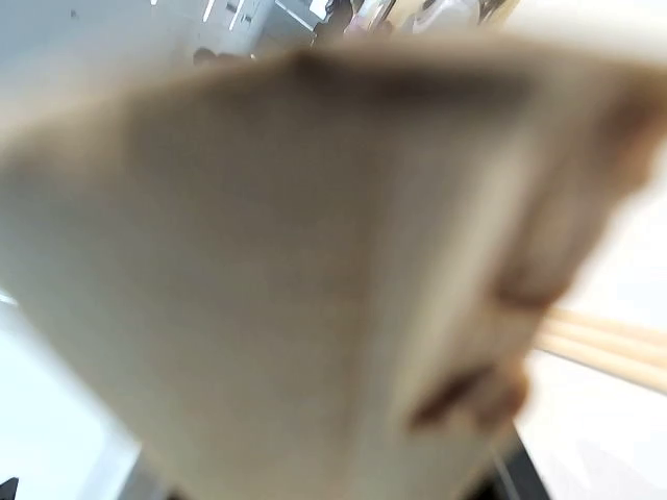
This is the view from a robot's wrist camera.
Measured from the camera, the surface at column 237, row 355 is 6.8 centimeters away.
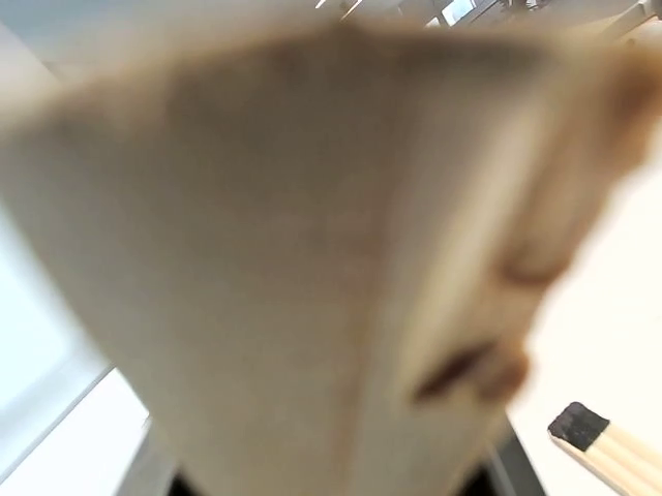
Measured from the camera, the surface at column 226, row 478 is 6.0 centimeters away.
